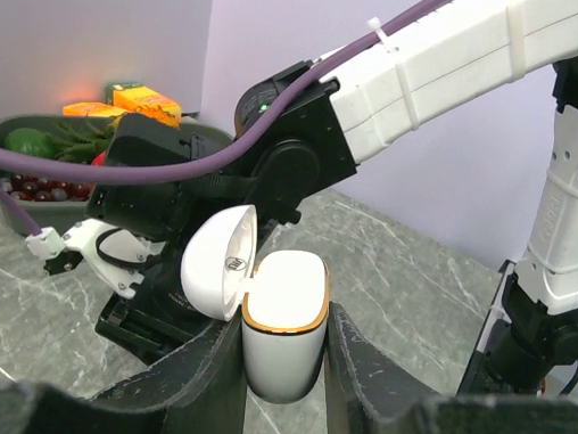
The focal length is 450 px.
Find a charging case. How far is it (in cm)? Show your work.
Position in the image: (280, 294)
Endpoints: (210, 218), (318, 368)
Apparent size = √((318 - 210)² + (368 - 218)²) = 185 px
Real size ≈ 5.0 cm
Depth = focal length × real size / apparent size = 450 × 5.0 / 185 = 12.2 cm
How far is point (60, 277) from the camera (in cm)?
50.1
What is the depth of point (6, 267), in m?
0.494
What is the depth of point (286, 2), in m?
0.789
